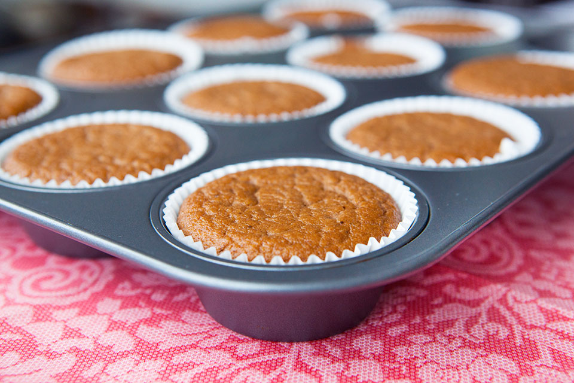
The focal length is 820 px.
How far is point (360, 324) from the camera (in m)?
0.212
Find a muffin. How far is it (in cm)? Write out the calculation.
Position in the image: (290, 210)
Edge pixels: (165, 214), (416, 207)
Size in the image = √((416 − 165)² + (214 − 207)²) = 251 px
True size ≈ 6.7 cm
Distance = focal length × true size ÷ size in the image = 820 × 6.7 ÷ 251 = 21.9 cm
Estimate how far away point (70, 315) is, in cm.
21.6
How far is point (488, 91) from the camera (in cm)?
29.5
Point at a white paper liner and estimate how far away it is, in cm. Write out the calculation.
Position in the image: (344, 167)
Edge pixels: (163, 210), (416, 204)
Size in the image = √((416 − 163)² + (210 − 204)²) = 253 px
True size ≈ 6.9 cm
Distance = focal length × true size ÷ size in the image = 820 × 6.9 ÷ 253 = 22.4 cm
